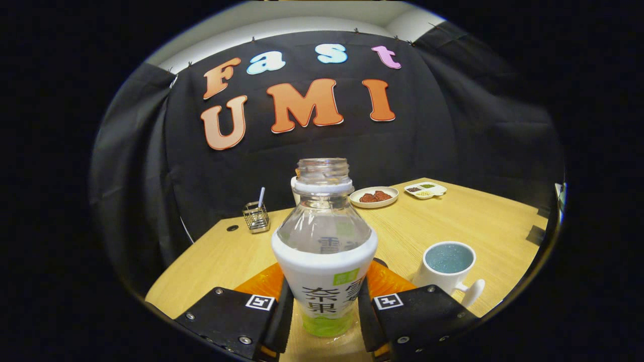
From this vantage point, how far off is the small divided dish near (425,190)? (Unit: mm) 573 mm.
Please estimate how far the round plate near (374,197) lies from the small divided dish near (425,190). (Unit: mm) 221 mm.
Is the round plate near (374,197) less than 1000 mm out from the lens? Yep.
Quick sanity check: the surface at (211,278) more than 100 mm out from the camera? Yep.
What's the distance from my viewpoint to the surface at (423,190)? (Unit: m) 0.579 m.
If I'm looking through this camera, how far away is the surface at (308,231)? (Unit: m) 0.082 m.
